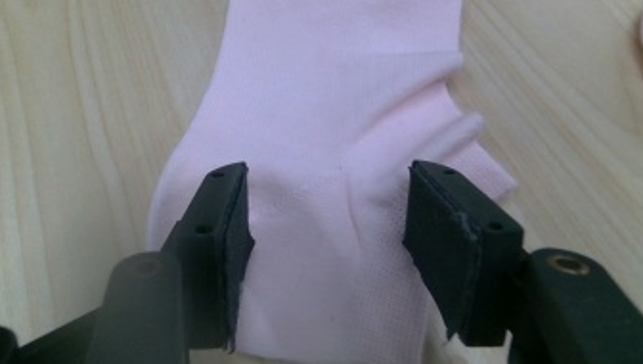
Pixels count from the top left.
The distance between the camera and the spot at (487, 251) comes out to 6.9 centimetres.
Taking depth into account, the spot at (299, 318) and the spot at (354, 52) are 8.8 centimetres apart.
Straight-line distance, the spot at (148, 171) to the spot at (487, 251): 9.5 centimetres.
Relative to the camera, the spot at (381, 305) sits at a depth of 10.9 centimetres.
